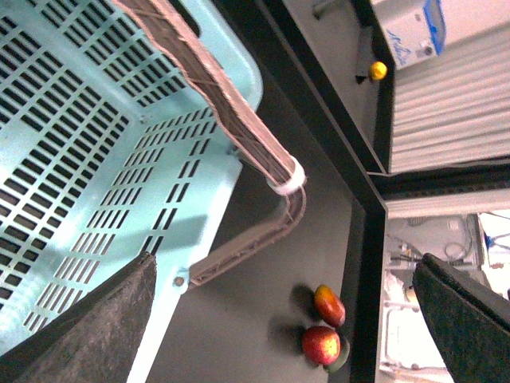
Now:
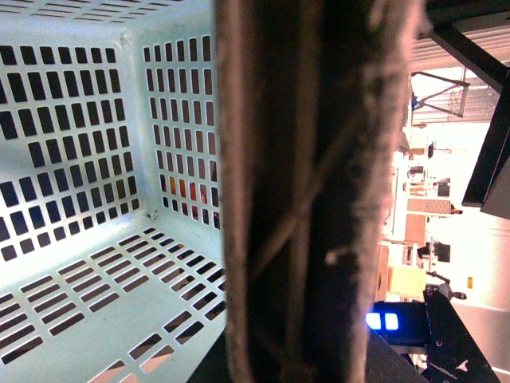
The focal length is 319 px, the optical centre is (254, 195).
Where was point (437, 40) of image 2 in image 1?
out of view
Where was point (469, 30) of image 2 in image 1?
out of view
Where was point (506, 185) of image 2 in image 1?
out of view
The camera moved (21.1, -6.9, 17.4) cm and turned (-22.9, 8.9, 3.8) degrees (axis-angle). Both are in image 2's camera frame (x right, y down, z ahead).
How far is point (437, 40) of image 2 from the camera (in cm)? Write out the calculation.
Match in image 1: out of view, so can't triangulate
Depth ≈ 67.1 cm
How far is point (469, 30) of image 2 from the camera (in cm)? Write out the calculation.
Match in image 1: out of view, so can't triangulate
Depth ≈ 65.4 cm
